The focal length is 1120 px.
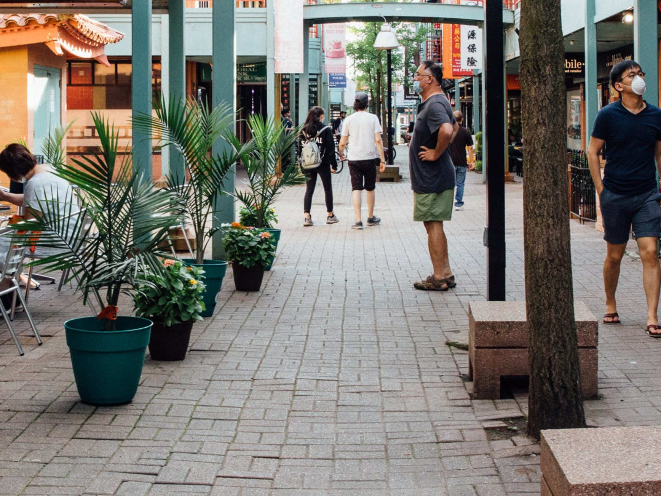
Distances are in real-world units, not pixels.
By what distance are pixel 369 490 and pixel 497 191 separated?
136 inches

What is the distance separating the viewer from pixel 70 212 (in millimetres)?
6291

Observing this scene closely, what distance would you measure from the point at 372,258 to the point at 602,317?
15.2 ft

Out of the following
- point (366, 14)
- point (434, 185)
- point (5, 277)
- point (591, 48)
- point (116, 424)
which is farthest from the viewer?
point (366, 14)

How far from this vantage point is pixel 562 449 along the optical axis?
3930 mm

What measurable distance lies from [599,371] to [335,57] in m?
24.3

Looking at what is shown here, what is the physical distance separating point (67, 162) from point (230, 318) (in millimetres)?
3099

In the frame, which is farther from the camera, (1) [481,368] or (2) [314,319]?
(2) [314,319]

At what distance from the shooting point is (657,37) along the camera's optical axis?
15584 mm

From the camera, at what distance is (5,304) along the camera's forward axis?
10.0 metres

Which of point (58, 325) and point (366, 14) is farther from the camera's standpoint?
point (366, 14)

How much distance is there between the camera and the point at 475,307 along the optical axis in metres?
6.94

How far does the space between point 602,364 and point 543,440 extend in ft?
11.4

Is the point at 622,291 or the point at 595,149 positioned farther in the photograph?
the point at 622,291

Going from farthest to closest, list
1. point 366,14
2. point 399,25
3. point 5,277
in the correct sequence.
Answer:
point 399,25
point 366,14
point 5,277

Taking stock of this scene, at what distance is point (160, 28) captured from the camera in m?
25.2

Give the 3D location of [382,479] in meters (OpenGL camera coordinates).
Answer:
(0.23, -1.02, -5.05)

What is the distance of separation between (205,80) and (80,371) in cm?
3054

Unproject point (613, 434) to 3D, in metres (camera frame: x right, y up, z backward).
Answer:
(1.00, -0.66, -4.11)

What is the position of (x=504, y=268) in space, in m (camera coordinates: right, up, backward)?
(1.26, -0.14, -8.30)

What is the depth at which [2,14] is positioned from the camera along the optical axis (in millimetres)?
18559

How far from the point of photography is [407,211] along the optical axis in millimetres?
20775

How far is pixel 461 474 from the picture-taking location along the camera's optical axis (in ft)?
16.8
